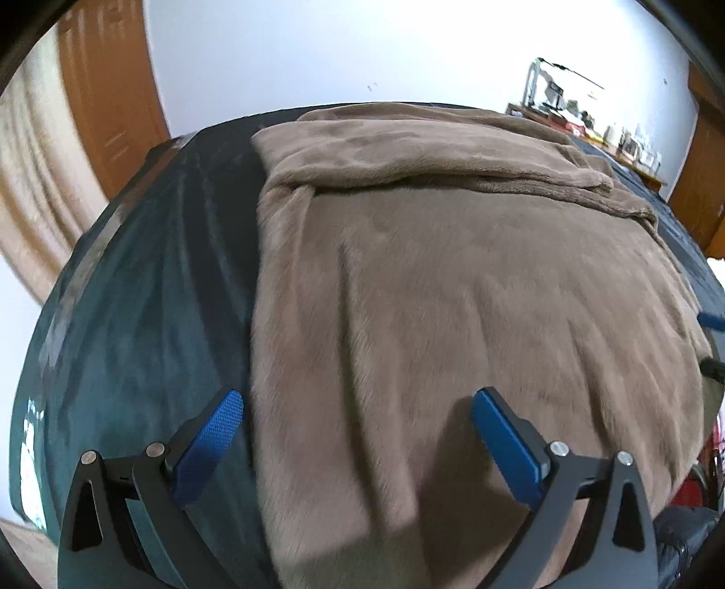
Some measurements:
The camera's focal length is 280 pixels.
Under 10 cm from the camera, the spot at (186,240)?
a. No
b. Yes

a. No

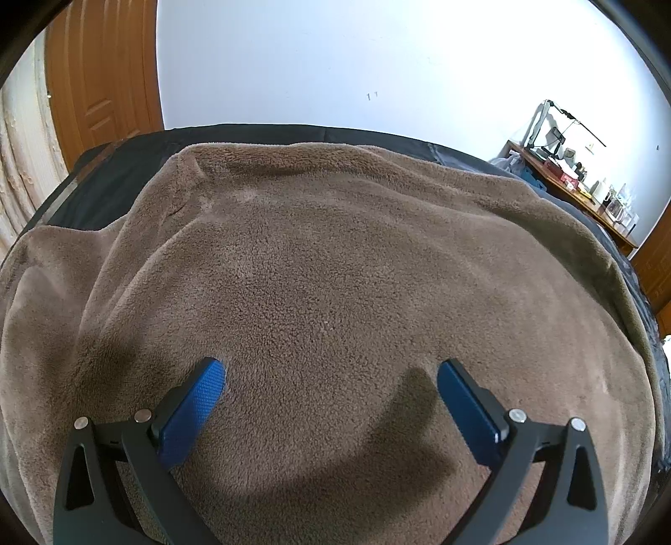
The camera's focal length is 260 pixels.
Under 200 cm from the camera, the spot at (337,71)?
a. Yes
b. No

a. Yes

